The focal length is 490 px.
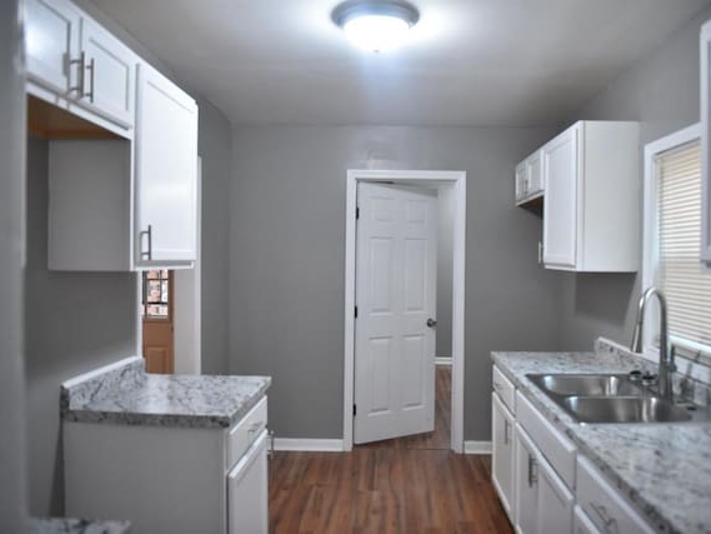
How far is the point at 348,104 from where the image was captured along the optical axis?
3.30m

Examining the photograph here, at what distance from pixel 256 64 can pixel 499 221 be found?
2.10 meters

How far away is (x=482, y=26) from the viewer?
7.06 feet

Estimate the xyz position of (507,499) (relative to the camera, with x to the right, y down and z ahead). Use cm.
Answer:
(83, 126, 266)

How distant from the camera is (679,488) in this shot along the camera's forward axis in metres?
1.18

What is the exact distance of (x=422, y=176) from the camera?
148 inches

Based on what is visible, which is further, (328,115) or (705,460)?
(328,115)

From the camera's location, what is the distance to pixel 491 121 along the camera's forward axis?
3.62 metres

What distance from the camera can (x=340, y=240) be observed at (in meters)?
3.79

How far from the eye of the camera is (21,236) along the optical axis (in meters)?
0.42

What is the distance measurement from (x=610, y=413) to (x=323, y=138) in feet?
8.86

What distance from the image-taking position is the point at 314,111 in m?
3.47

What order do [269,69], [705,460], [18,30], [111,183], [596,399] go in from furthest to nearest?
[269,69]
[596,399]
[111,183]
[705,460]
[18,30]

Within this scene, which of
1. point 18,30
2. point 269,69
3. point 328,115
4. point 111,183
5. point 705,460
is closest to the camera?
point 18,30

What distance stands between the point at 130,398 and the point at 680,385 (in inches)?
89.9

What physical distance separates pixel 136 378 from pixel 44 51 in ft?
4.73

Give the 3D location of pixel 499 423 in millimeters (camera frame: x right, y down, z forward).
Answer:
(849, 923, 2898)

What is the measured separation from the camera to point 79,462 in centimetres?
183

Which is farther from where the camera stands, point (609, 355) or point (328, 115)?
point (328, 115)

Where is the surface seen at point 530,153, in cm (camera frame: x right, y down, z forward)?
(134, -87, 375)

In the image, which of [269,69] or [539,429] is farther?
[269,69]

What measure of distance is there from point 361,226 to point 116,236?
2.27 metres

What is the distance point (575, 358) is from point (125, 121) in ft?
8.47
